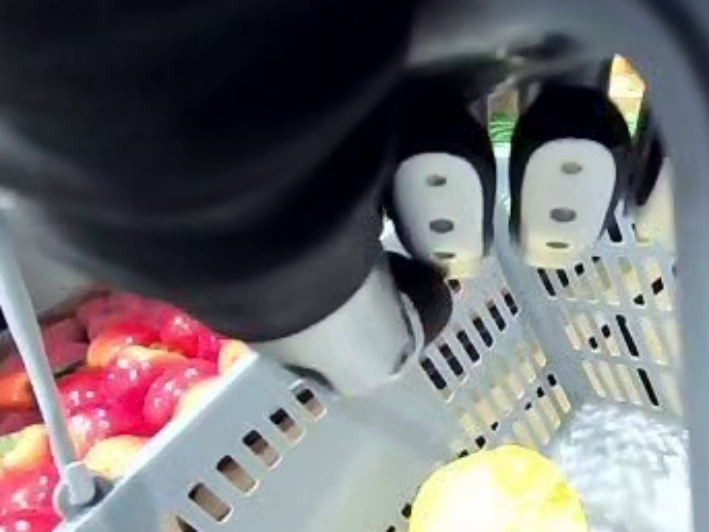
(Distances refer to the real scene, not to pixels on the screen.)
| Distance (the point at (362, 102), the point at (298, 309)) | 33 millimeters |
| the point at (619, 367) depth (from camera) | 339 millimeters |
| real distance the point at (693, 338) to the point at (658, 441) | 312 millimeters |
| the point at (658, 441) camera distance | 329 millimeters |
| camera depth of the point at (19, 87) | 57 millimeters |
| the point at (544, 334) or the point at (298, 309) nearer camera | The point at (298, 309) |
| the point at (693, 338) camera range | 62 millimeters |
